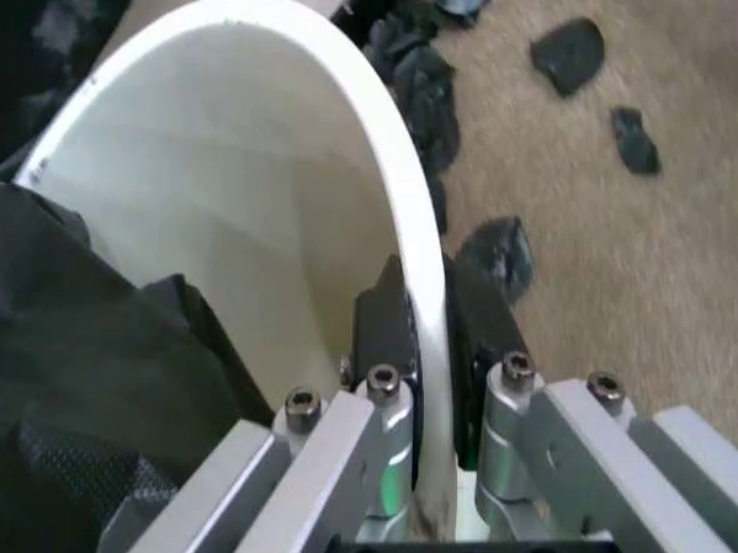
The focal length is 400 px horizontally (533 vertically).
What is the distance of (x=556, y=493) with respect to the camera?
76 millimetres

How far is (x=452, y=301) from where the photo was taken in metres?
0.110

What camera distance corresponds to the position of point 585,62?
36.3 centimetres

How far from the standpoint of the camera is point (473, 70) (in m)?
0.413

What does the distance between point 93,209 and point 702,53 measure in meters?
0.446

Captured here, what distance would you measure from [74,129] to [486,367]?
0.672 feet

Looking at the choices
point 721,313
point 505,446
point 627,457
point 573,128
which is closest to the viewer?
point 627,457

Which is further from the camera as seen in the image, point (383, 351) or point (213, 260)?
point (213, 260)

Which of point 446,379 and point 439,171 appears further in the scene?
point 439,171

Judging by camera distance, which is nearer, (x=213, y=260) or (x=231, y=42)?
(x=231, y=42)

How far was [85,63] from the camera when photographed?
30.4cm

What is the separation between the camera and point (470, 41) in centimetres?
42.2

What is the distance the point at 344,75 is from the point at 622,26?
1.132 ft

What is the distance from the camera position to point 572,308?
32.3 cm

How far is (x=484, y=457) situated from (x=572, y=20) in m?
0.394

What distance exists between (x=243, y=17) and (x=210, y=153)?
64 millimetres

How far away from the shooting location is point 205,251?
0.762 ft

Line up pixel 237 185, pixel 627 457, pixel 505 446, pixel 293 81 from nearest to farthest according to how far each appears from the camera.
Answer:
pixel 627 457 → pixel 505 446 → pixel 293 81 → pixel 237 185

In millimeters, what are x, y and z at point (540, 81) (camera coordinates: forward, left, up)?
(380, -164, 140)

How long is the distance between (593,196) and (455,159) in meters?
0.128

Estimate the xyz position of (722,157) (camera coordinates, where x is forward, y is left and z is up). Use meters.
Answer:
(0.298, -0.270, 0.068)

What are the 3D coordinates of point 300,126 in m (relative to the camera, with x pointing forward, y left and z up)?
(0.178, 0.031, 0.050)

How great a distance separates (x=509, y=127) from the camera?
15.12 inches
